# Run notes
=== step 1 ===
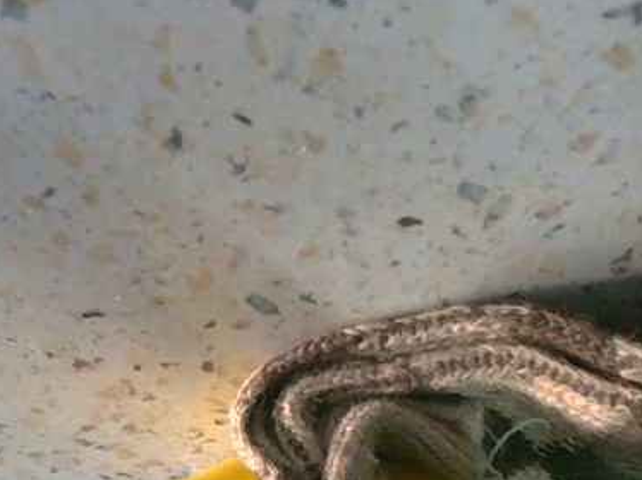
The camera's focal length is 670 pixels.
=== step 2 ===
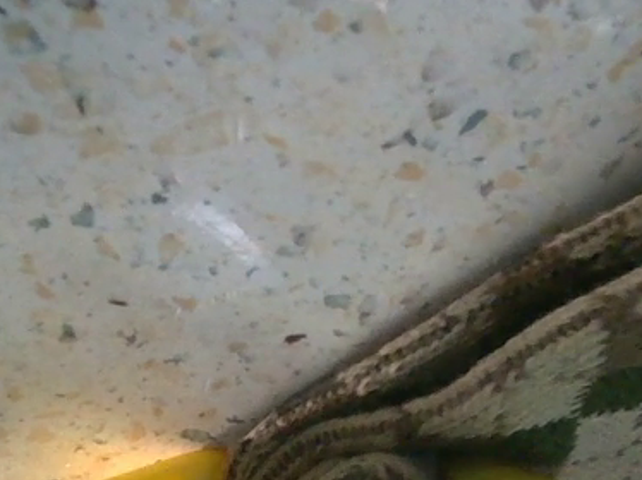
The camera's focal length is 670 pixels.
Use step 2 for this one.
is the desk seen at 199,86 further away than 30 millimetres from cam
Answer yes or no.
Yes.
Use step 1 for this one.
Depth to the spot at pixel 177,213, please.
66 millimetres.
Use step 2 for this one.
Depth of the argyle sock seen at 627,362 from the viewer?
80 millimetres.
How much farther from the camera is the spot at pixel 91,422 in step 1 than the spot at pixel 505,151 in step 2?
26 millimetres.
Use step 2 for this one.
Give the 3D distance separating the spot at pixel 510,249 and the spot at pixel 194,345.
38 millimetres.
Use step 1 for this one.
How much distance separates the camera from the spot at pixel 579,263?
75 millimetres.
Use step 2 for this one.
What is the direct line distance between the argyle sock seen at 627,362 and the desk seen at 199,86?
59 millimetres.
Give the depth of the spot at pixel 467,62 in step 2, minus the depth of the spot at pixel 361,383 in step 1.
-20 millimetres.
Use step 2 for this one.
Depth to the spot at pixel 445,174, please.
68 millimetres.
